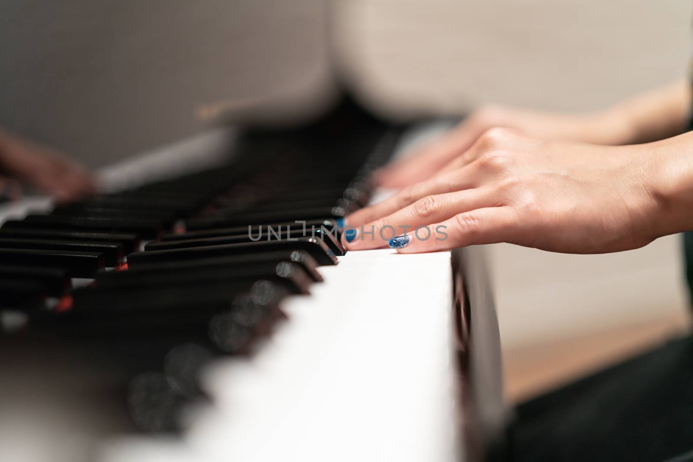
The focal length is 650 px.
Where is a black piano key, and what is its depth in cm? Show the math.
Location: (169, 298)
Edges: (73, 304), (287, 292)
Size in pixels = sqrt((287 - 73)**2 + (304 - 292)**2) = 214 px
Real size ~ 9.0 cm
Depth = focal length * real size / size in pixels = 650 * 9.0 / 214 = 27.3 cm
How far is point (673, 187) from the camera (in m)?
0.34
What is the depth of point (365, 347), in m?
0.25
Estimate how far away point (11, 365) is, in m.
0.24
